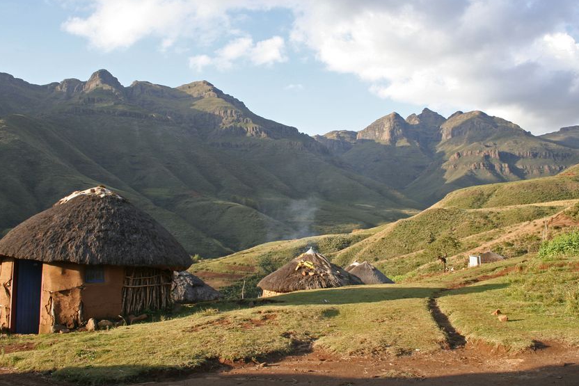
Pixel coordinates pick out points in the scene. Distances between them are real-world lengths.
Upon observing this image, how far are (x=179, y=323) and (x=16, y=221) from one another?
61.8 m

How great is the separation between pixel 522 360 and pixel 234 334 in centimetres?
690

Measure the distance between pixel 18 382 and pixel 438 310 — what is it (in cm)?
1277

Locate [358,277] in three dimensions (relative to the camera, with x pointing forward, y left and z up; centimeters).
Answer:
(3292, -479, -584)

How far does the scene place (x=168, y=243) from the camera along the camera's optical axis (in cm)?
1891

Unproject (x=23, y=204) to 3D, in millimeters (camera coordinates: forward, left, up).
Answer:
(72375, 40664, -1722)

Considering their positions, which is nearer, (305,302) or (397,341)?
(397,341)

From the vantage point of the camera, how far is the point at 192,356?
417 inches

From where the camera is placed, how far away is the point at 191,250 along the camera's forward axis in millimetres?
75113

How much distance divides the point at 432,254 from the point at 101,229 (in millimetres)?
29196

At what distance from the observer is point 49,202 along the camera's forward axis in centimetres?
7639

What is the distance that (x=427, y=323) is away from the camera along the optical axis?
13728mm

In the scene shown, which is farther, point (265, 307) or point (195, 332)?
point (265, 307)

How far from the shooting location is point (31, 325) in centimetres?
1633

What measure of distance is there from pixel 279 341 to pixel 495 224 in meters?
46.9

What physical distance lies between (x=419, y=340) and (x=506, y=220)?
150ft

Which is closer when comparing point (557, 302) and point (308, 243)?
point (557, 302)

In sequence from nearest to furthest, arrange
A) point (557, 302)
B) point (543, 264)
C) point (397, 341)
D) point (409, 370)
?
point (409, 370) < point (397, 341) < point (557, 302) < point (543, 264)

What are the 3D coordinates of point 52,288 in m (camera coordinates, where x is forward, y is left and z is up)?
(15.83, 7.93, -3.19)

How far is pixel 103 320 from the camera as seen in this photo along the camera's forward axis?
1572 centimetres

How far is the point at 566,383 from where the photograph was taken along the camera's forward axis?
8.24 metres

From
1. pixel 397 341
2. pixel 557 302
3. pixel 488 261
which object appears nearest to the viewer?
pixel 397 341

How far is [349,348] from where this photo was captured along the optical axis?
11366 millimetres
